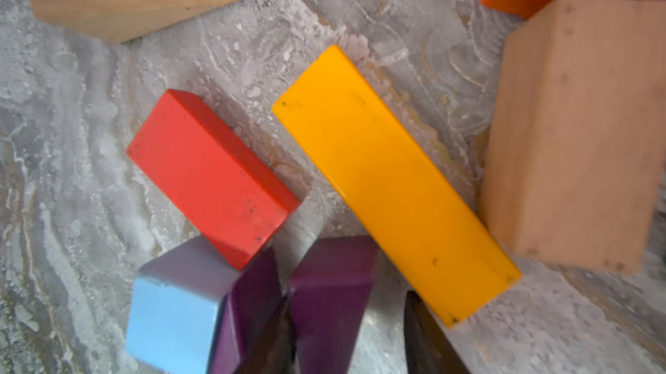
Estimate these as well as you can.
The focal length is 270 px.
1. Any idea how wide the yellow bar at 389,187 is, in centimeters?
2.9 centimeters or so.
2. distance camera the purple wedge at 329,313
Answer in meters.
About 0.074 meters.
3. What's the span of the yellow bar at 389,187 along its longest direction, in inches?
Somewhere around 3.5 inches.
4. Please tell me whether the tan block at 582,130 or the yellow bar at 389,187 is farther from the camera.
The yellow bar is deeper.
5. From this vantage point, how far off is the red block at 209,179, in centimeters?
9.4 centimeters or so.
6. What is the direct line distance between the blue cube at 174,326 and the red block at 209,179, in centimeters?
Straight line: 4.5 centimeters.
